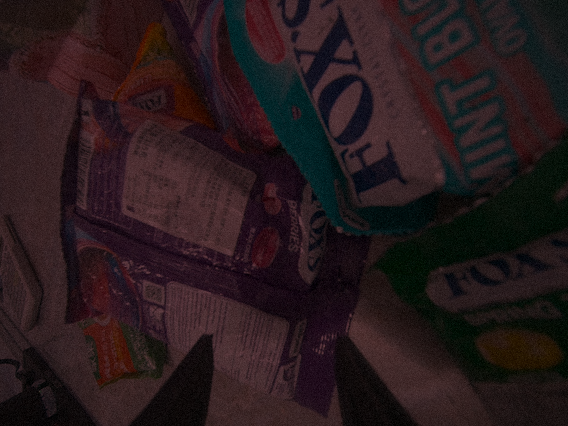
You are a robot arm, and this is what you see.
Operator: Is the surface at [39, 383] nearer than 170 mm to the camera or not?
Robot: no
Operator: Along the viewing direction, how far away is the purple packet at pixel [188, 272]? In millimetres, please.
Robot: 105
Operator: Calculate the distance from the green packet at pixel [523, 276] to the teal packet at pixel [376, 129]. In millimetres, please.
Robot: 55
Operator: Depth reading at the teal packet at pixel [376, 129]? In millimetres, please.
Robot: 73
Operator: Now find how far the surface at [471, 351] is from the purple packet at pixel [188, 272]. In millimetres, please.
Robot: 109
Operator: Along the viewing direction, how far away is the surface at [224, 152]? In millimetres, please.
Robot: 113
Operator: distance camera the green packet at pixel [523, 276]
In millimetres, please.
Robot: 68
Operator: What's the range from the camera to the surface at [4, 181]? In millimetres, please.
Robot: 378
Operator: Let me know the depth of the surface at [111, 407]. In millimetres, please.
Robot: 250
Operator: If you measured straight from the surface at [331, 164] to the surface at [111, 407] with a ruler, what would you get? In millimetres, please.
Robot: 337
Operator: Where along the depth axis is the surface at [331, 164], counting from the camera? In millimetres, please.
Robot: 90
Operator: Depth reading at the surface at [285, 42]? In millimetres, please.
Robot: 89
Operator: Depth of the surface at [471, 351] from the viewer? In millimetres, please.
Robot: 81
